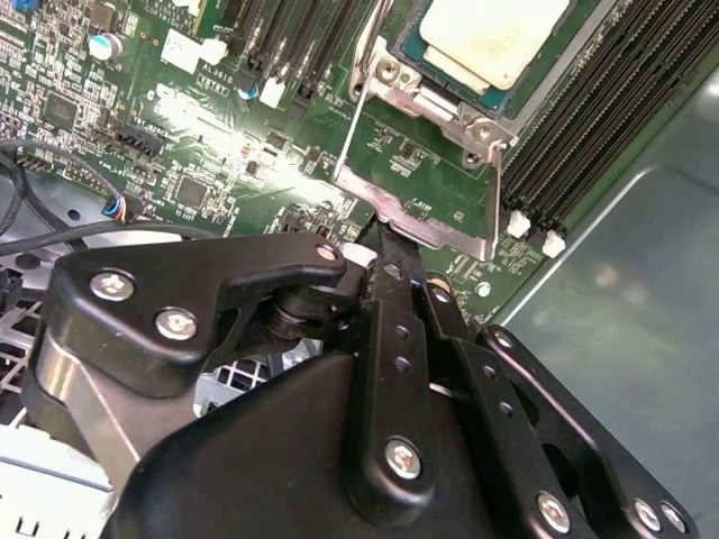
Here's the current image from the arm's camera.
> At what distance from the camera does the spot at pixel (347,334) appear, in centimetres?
10.2
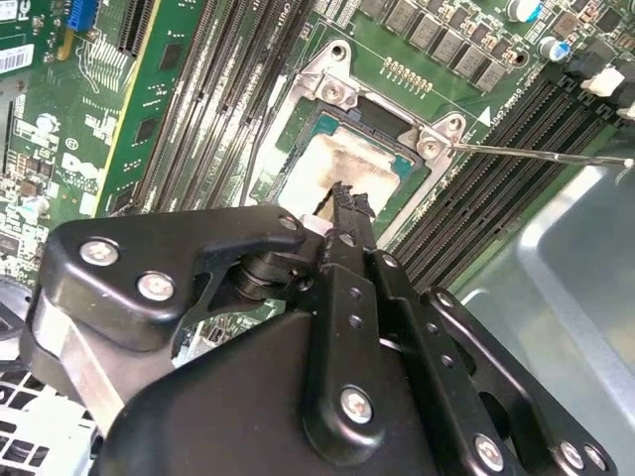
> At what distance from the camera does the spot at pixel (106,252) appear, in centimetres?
7.0
